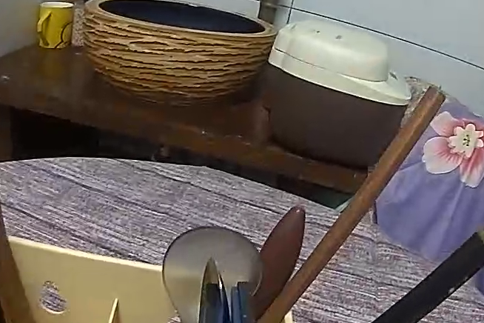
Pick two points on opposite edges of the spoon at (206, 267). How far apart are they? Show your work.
Actual span ≈ 3.5 cm
Edge pixels: (168, 294), (247, 239)
Apparent span = sqrt((247 - 168)^2 + (294 - 239)^2) = 96 px
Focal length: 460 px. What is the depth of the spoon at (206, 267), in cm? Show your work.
Depth = focal length * actual span / apparent span = 460 * 3.5 / 96 = 16.8 cm
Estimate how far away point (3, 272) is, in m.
0.181
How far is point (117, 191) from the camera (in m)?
0.515
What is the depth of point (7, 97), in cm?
77.1
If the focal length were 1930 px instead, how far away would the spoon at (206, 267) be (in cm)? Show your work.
Depth = focal length * actual span / apparent span = 1930 * 3.5 / 96 = 70.4 cm
